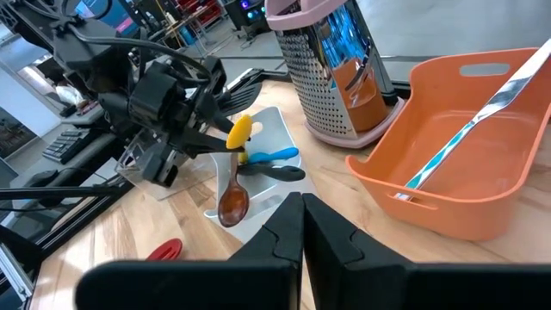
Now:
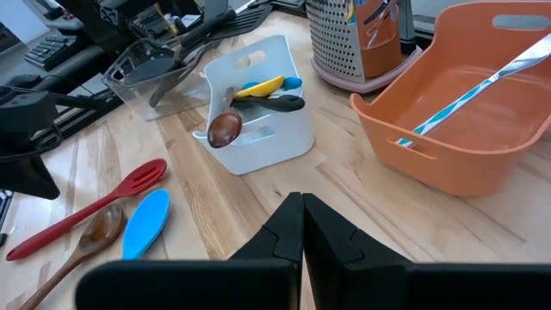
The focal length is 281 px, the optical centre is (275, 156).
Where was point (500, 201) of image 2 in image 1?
[512, 240]
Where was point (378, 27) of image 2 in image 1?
[359, 90]
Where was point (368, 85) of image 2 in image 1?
[361, 141]
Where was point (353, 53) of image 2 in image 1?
[341, 115]
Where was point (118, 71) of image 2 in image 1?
[129, 157]
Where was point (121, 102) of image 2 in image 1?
[133, 186]
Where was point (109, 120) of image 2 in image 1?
[123, 203]
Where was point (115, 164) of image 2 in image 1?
[132, 249]
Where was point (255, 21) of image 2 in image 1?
[248, 98]
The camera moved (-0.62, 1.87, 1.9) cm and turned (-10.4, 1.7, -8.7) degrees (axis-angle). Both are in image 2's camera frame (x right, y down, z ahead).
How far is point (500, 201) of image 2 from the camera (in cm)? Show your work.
Same point in image 1: (512, 240)
Lens distortion: small
Without the rotation = (512, 240) rotated by (10.4, -1.7, 8.7) degrees = (477, 217)
Shift in x = 477 − 500 = -23 px
Pixels from centre = 477 − 275 = 202 px
Depth = (focal length × move right − pixels from centre × move ahead) / shift = (281 × (-0.62) − 202 × 1.9) / (-23) = (-174.22 − 383.8) / (-23) = -558.02 / (-23) = 24.3 cm
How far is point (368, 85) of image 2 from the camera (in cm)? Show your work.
Same point in image 1: (361, 141)
Lens distortion: small
Without the rotation = (361, 141) rotated by (10.4, -1.7, 8.7) degrees = (359, 102)
Shift in y = 102 − 85 = 17 px
Pixels from centre = 102 − 156 = -54 px
Depth = (focal length × move down − pixels from centre × move ahead) / shift = (281 × 1.87 − (-54) × 1.9) / 17 = (525.47 − (-102.6)) / 17 = 628.07 / 17 = 36.9 cm
